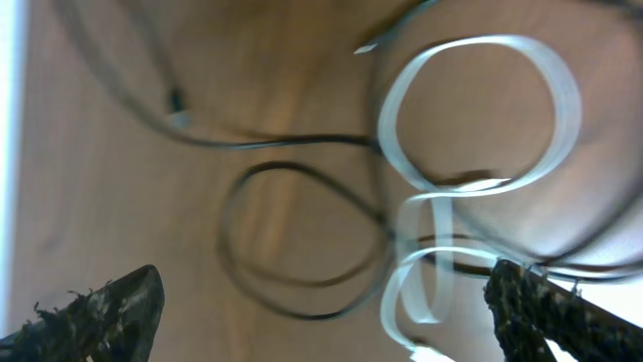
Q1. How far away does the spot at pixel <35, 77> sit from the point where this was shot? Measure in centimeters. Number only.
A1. 36.1

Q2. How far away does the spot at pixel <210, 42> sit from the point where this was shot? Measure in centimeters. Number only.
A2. 28.2

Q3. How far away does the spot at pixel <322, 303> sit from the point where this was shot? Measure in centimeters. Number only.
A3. 28.4

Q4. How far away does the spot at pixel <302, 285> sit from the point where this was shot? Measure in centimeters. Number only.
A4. 28.7

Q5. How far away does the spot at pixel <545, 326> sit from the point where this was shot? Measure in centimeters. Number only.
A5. 7.3

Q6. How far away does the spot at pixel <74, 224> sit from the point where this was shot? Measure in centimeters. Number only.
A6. 37.6

